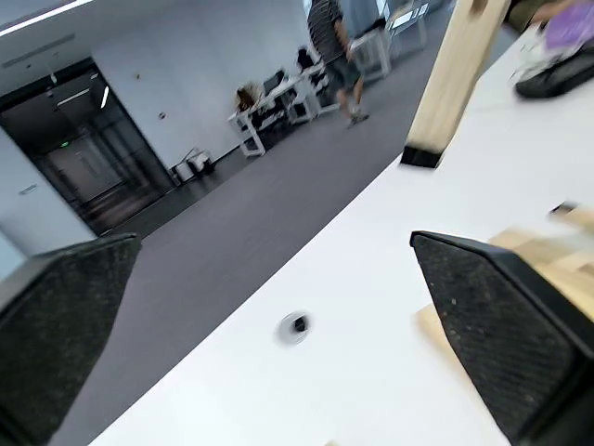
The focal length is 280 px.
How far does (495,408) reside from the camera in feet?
0.201

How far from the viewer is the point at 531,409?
5.1cm

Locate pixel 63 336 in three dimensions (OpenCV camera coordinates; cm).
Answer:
(-5.1, 2.3, 6.2)

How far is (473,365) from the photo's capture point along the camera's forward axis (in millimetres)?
70

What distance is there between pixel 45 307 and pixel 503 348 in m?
0.095

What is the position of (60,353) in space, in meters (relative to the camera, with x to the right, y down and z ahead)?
(-0.050, 0.026, 0.060)

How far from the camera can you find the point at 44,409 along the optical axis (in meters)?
0.055

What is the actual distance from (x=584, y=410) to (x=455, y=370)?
1.023ft

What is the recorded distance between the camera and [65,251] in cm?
6.6

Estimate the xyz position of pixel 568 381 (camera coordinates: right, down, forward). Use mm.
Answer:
(44, 23, 44)

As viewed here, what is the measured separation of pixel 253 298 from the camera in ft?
1.873

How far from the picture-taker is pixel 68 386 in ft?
0.202

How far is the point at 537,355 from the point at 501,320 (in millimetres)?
10

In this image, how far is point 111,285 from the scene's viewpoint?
81mm

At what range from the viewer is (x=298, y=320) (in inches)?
18.60

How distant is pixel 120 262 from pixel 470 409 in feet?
1.077
